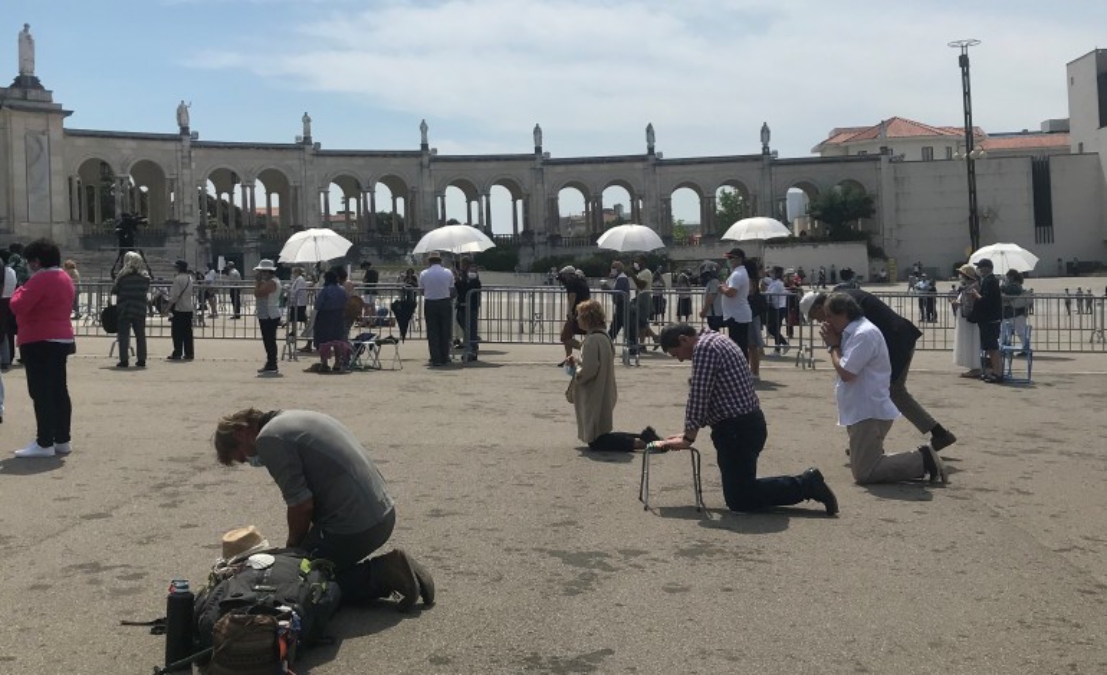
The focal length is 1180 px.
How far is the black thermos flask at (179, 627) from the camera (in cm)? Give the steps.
Edges: (181, 579), (181, 674)
Physical size ≈ 38.8 cm
Size in the image = 674 - 579 = 95 px
Depth = focal length × physical size / size in the image = 1180 × 38.8 / 95 = 481.9 cm
